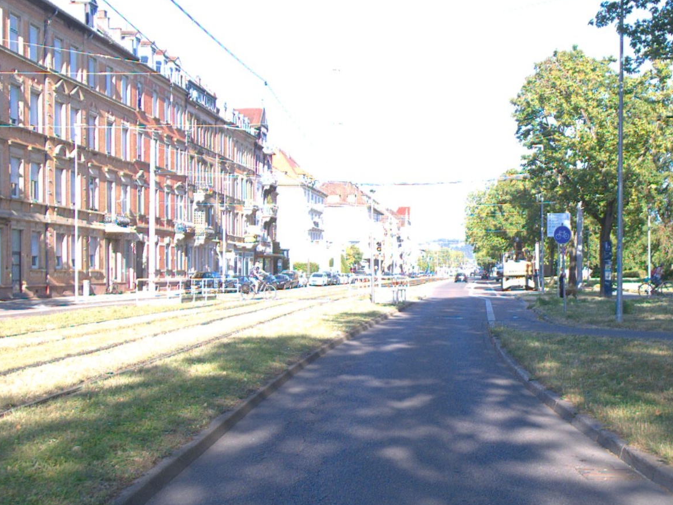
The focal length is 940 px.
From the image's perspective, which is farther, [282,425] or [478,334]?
[478,334]

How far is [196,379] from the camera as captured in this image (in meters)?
11.5

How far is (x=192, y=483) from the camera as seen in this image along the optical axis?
6.93 meters

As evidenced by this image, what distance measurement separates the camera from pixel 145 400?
9.54m

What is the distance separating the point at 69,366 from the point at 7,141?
132ft

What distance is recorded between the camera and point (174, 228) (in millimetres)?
77328

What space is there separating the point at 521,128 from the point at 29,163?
35153mm

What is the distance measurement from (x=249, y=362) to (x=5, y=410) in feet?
15.7

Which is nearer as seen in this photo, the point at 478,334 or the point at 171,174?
the point at 478,334

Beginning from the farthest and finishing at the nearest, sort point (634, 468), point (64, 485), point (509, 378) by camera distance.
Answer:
point (509, 378) > point (634, 468) > point (64, 485)

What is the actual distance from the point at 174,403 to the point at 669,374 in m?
6.79

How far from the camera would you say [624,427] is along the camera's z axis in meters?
8.70

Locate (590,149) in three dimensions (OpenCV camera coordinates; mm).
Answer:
(13006, -5050, 47276)

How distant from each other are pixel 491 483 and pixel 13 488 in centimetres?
333

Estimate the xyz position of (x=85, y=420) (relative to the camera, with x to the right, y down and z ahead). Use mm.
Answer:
(-2209, 1411, 8403)

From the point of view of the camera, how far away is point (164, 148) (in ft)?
246

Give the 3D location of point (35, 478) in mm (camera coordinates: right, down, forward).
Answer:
(-1934, 1393, 6160)

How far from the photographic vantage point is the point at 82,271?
5911 cm

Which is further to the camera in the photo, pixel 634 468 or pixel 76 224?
pixel 76 224

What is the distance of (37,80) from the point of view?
54.2 meters

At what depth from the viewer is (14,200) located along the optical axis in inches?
2003

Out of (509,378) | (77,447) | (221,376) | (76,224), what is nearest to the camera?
(77,447)

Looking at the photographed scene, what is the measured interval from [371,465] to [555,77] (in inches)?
1586
